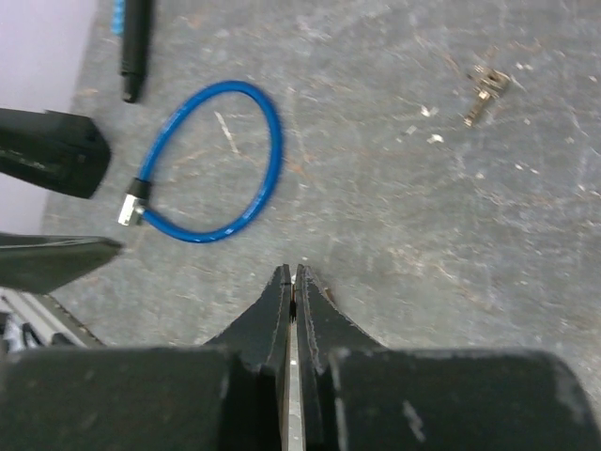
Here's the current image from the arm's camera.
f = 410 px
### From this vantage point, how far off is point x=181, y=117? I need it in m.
0.488 m.

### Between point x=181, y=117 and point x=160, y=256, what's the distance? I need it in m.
0.169 m.

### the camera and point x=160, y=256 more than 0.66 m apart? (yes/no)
No.

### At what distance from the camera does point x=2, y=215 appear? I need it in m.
0.685 m.

